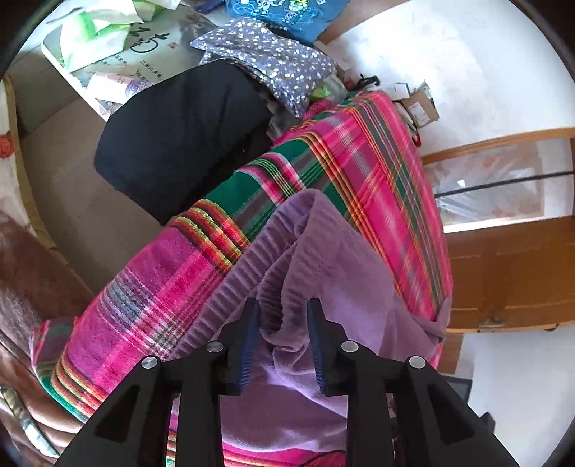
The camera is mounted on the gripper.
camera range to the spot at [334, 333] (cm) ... 9
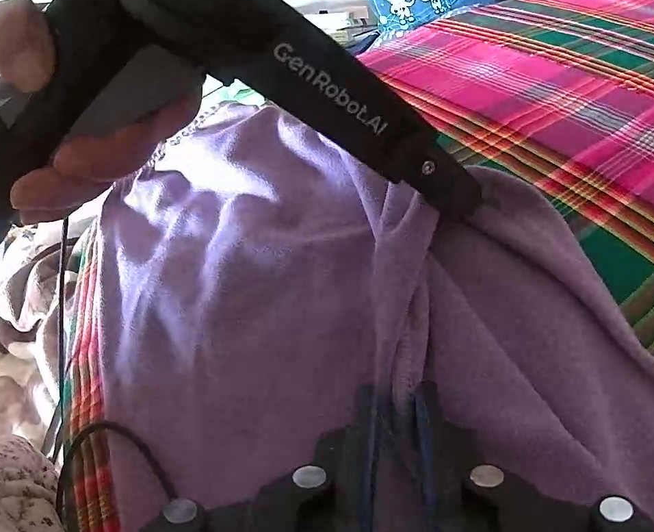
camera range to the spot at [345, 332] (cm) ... 16
